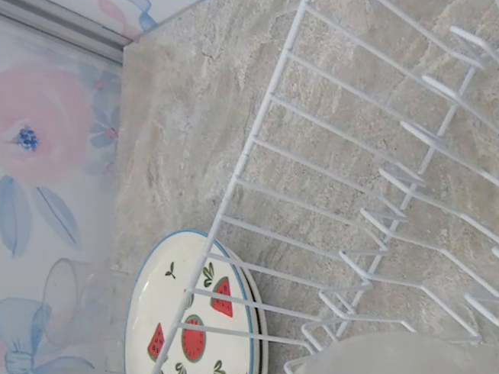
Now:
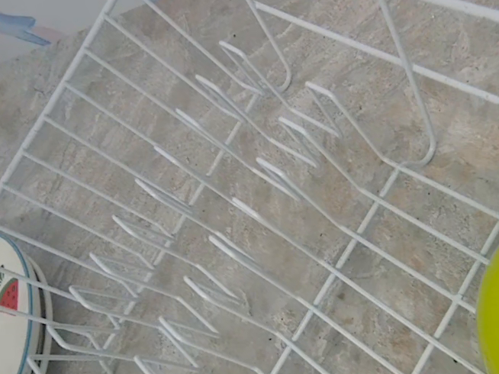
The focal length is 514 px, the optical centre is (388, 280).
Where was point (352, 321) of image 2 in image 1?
out of view
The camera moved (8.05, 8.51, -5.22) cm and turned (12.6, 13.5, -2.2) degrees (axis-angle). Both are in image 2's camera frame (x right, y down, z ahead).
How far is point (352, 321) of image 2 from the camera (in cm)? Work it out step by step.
Same point in image 1: out of view, so can't triangulate
Estimated depth ≈ 34.0 cm
